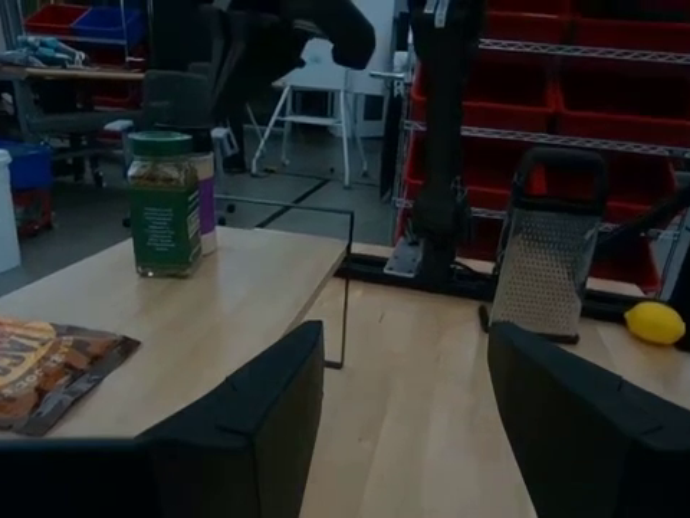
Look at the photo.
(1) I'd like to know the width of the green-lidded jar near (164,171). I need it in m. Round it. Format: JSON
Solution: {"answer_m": 0.05}
